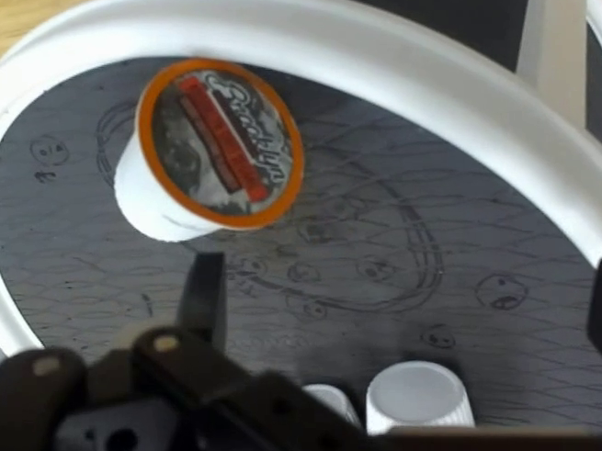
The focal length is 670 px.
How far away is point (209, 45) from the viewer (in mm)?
186

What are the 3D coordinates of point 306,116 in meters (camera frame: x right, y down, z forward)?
(0.002, -0.033, 0.202)

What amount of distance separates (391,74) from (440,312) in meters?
0.100

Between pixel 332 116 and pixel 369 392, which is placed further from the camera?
pixel 369 392

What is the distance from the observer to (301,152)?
207mm

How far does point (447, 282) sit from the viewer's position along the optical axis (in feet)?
0.761

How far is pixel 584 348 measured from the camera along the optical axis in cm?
22.9

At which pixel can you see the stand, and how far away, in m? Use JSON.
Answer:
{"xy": [341, 38], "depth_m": 0.180}

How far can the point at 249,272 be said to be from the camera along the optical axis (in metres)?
0.262

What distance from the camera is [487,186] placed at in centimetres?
19.8

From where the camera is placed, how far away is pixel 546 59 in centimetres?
21.4

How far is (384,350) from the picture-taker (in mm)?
267

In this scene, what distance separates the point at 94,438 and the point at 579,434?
2.96 inches

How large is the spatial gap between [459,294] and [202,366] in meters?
0.143

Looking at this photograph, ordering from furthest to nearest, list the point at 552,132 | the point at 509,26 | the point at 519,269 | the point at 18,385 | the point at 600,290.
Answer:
the point at 509,26 > the point at 519,269 > the point at 552,132 > the point at 600,290 > the point at 18,385

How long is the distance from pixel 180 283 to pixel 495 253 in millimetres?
130

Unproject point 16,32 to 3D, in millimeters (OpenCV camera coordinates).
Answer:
(-194, -132, 451)

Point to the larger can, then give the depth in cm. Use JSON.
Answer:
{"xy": [419, 390], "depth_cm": 24.8}

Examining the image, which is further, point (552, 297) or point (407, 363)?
point (407, 363)
